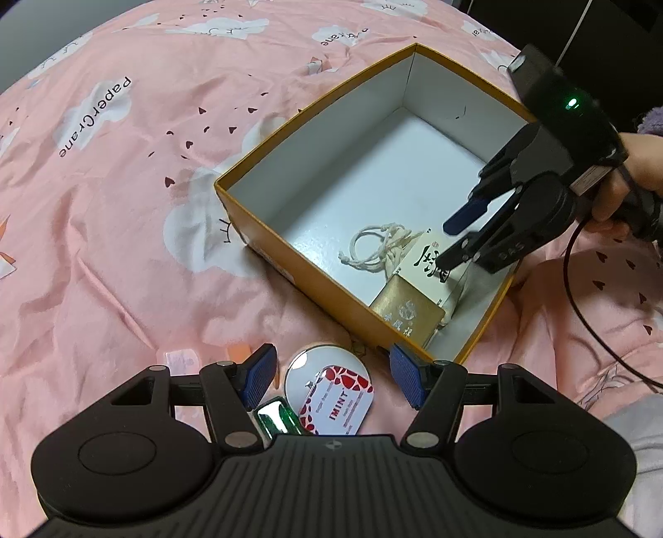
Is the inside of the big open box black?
No, the inside of the big open box is white.
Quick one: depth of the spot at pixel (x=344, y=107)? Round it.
Approximately 11 inches
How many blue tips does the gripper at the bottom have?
Two blue tips
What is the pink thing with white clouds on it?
It is a rumpled piece of bedding.
